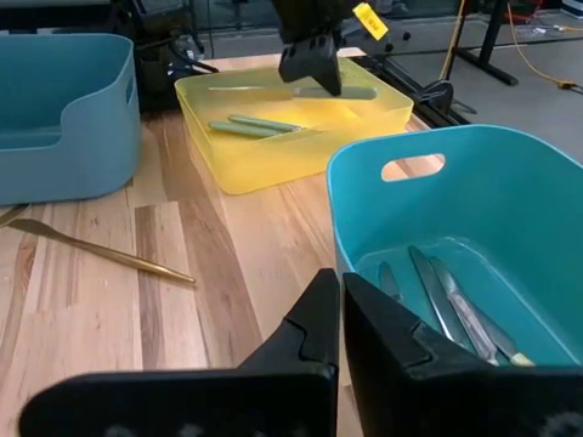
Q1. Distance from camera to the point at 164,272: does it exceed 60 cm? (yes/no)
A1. no

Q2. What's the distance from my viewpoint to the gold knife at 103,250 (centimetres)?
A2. approx. 38 cm

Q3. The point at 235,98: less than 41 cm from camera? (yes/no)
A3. no

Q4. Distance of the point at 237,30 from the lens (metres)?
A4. approx. 3.37 m

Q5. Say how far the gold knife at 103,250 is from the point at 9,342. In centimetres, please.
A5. approx. 10 cm

